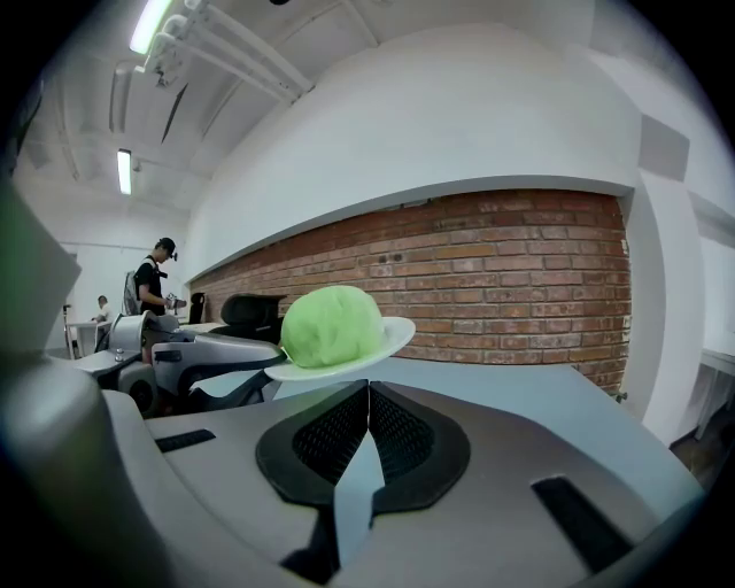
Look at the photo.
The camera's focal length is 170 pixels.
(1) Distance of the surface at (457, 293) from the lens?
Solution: 61.1 cm
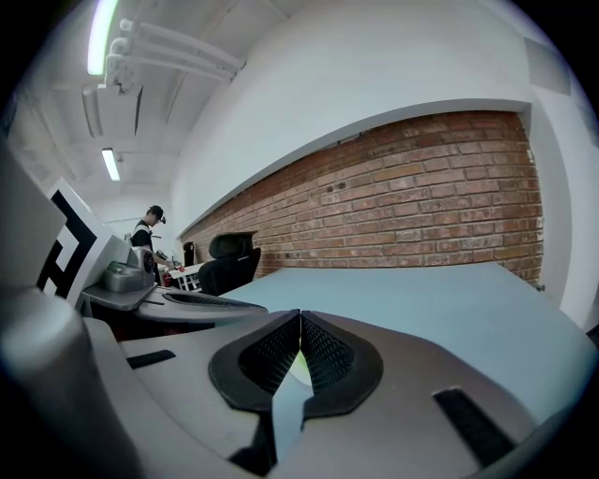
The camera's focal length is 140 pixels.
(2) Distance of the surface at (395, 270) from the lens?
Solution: 55.2 cm
